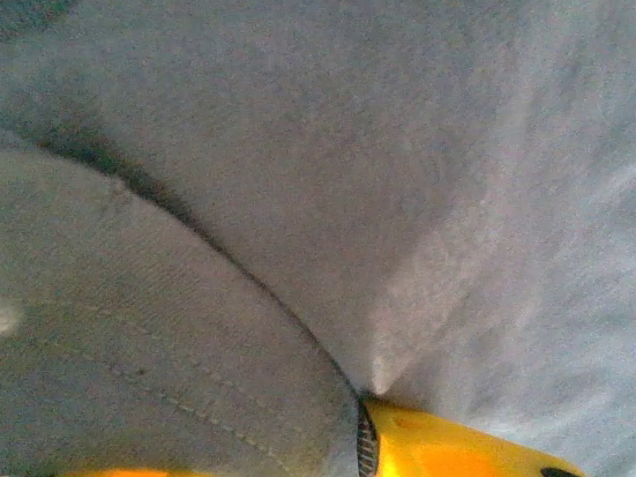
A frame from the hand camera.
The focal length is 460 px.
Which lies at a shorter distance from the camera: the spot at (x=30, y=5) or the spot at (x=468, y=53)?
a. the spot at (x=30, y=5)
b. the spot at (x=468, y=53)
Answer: a
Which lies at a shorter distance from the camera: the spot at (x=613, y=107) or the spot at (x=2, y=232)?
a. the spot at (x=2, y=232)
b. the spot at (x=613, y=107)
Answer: a
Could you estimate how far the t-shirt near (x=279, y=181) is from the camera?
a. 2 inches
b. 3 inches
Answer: b
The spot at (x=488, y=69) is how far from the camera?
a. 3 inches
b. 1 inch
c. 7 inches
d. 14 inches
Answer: a
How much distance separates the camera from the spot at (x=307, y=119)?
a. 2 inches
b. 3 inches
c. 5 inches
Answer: b
